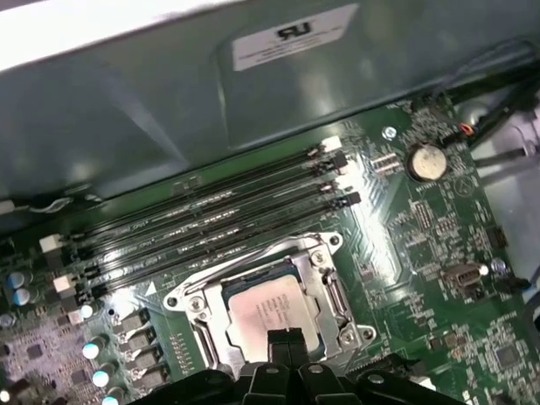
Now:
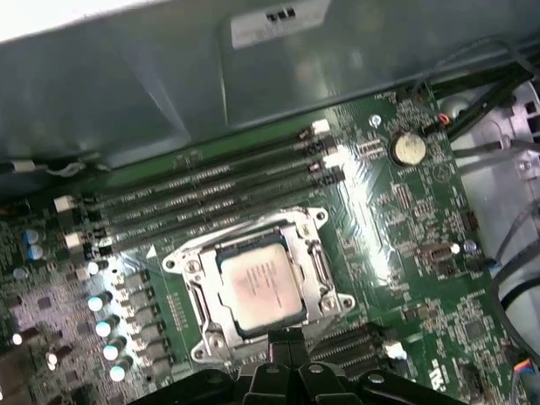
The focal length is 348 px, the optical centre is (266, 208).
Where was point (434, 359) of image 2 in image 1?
[465, 391]
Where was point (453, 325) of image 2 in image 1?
[484, 353]
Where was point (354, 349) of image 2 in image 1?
hidden
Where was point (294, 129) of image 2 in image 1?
[301, 146]
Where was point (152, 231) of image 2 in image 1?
[150, 266]
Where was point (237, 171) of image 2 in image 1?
[241, 196]
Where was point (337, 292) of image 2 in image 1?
[356, 323]
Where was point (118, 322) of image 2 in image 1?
[117, 368]
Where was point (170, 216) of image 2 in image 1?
[170, 249]
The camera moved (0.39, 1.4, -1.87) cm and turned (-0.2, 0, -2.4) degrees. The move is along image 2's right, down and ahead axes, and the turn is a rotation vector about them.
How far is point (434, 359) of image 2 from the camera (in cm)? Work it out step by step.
Match in image 1: (465, 391)
Lens distortion: small
With the camera's turn undone = (465, 391) rotated by (0.2, 0, 2.4) degrees = (457, 398)
Disparity in y = 398 - 359 = 39 px
Pixels from centre = 398 - 208 = 190 px
Depth = (focal length · move down - pixels from centre · move ahead) / disparity = (348 · 1.4 - 190 · (-1.87)) / 39 = (487.2 - (-355.3)) / 39 = 842.5 / 39 = 21.6 cm
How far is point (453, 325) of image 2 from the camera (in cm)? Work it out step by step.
Match in image 1: (484, 353)
Lens distortion: small
With the camera's turn undone = (484, 353) rotated by (0.2, 0, 2.4) degrees = (477, 361)
Disparity in y = 361 - 325 = 36 px
Pixels from centre = 361 - 208 = 153 px
Depth = (focal length · move down - pixels from centre · move ahead) / disparity = (348 · 1.4 - 153 · (-1.87)) / 36 = (487.2 - (-286.11)) / 36 = 773.31 / 36 = 21.5 cm
